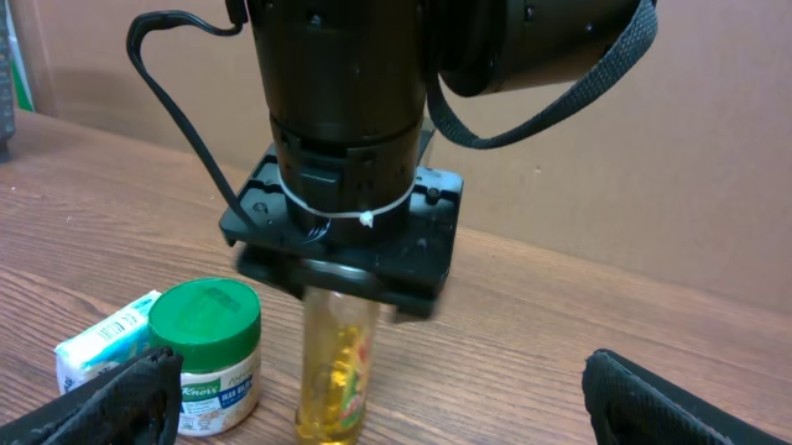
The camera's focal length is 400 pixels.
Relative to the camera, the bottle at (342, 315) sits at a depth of 221 mm.
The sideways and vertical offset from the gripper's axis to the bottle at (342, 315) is 28 mm left and 68 mm down.
